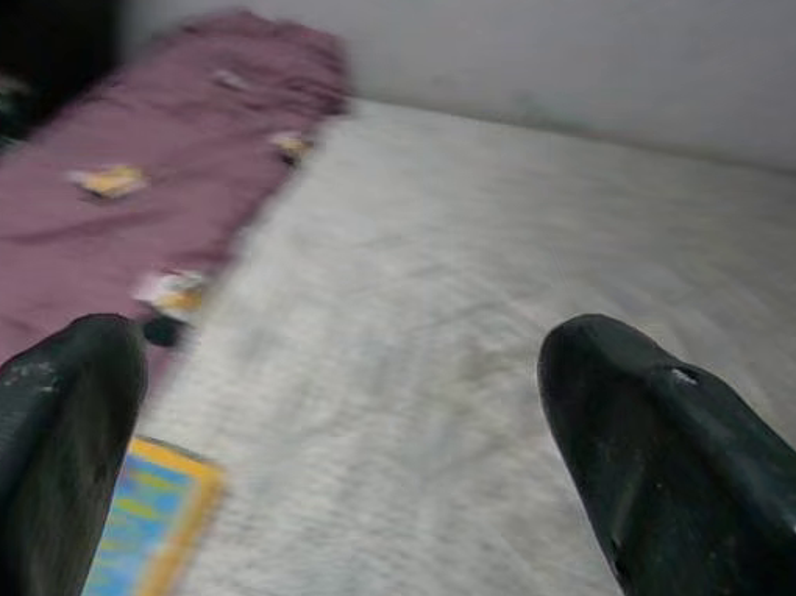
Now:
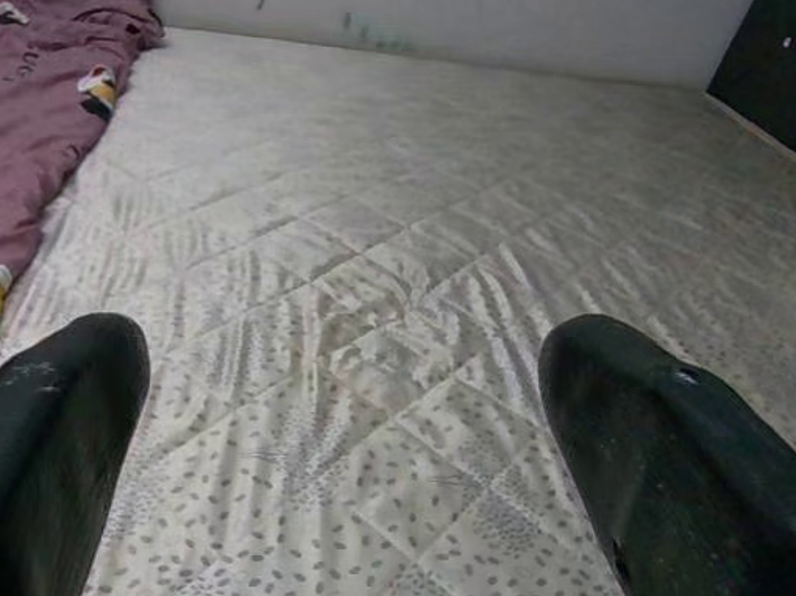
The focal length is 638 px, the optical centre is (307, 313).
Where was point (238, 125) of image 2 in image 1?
[406, 184]
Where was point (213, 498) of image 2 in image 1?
[343, 478]
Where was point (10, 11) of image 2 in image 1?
[226, 77]
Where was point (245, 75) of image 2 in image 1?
[419, 142]
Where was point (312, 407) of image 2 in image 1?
[440, 424]
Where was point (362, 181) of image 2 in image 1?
[516, 243]
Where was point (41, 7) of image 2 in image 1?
[251, 75]
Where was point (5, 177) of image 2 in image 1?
[209, 205]
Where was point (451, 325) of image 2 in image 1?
hidden
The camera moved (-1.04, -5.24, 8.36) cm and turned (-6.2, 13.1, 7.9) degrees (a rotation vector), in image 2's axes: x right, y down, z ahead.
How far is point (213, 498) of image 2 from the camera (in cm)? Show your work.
Same point in image 1: (343, 478)
Lens distortion: small
Corrected for the turn = (343, 478) rotated by (6.2, -13.1, -7.9) degrees = (215, 411)
Parallax in y = 411 - 498 = -87 px
Pixels from centre = 411 - 313 = 98 px
Depth = (focal length * move down - pixels from centre * move ahead) / parallax = (638 * (-5.24) - 98 * 8.36) / (-87) = (-3343.12 - 819.28) / (-87) = -4162.4 / (-87) = 47.8 cm
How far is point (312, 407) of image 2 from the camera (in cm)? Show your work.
Same point in image 1: (440, 424)
Lens distortion: small
Corrected for the turn = (440, 424) rotated by (6.2, -13.1, -7.9) degrees = (301, 343)
Parallax in y = 343 - 407 = -64 px
Pixels from centre = 343 - 313 = 30 px
Depth = (focal length * move down - pixels from centre * move ahead) / parallax = (638 * (-5.24) - 30 * 8.36) / (-64) = (-3343.12 - 250.8) / (-64) = -3593.92 / (-64) = 56.2 cm
